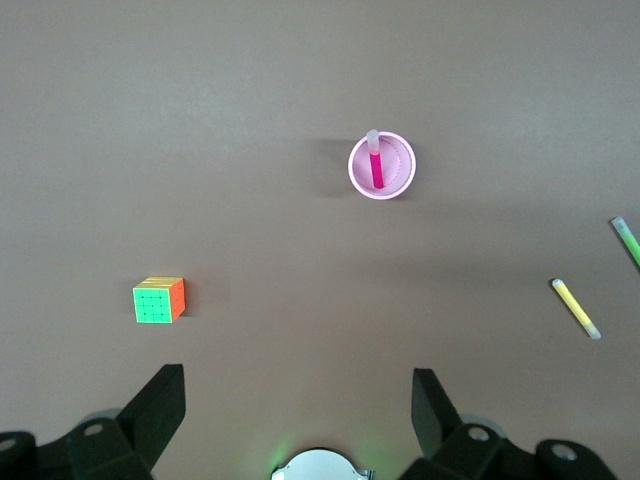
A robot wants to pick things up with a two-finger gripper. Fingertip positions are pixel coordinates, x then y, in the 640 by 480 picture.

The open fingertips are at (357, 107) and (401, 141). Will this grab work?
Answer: No

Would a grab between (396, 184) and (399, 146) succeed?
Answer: No

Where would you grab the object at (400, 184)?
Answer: [[396, 197], [399, 133]]

